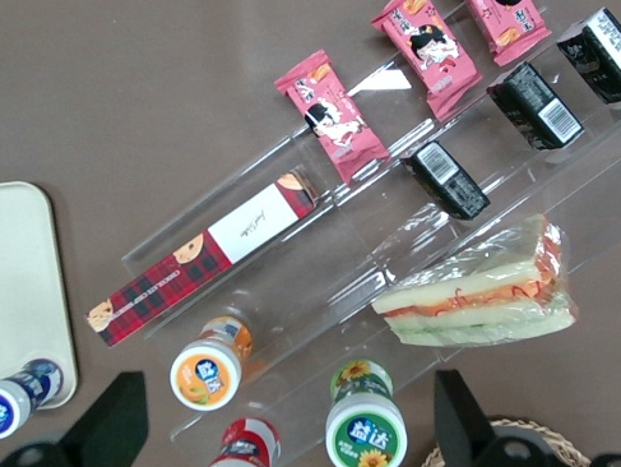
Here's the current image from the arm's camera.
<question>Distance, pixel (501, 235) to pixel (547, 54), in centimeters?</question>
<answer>25.5</answer>
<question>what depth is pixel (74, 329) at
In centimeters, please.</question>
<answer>58.7</answer>
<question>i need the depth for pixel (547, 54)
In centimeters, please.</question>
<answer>50.3</answer>
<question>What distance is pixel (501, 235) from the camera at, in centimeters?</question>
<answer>37.3</answer>
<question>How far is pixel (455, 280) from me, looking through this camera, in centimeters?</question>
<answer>33.4</answer>
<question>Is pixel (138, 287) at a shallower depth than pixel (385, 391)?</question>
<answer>No.</answer>
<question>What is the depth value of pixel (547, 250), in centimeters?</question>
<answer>32.7</answer>
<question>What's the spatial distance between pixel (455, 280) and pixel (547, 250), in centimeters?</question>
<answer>6.5</answer>
